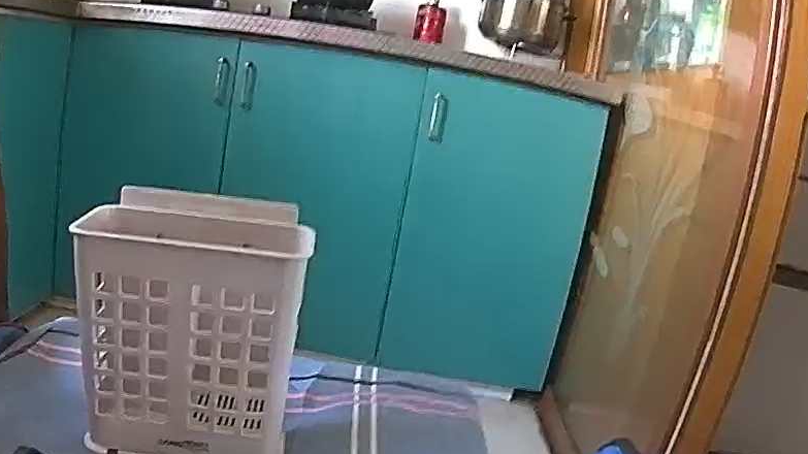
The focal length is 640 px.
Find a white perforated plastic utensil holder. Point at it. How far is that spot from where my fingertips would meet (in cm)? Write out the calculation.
Where the fingertips would meet: at (333, 441), depth ≈ 12.9 cm
White perforated plastic utensil holder: at (189, 285), depth ≈ 36.1 cm
Forward = object depth − fingertip depth = 36.1 − 12.9 = 23.2 cm
Right of the fingertips ≈ -8.1 cm
Down from the fingertips ≈ -2.6 cm
Straight-line distance = √(forward² + right² + down²) = √(23.2² + (-8.1)² + (-2.6)²) = 24.7 cm
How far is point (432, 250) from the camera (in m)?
1.427
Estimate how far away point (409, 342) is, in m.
1.494
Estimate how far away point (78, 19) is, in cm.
134.5
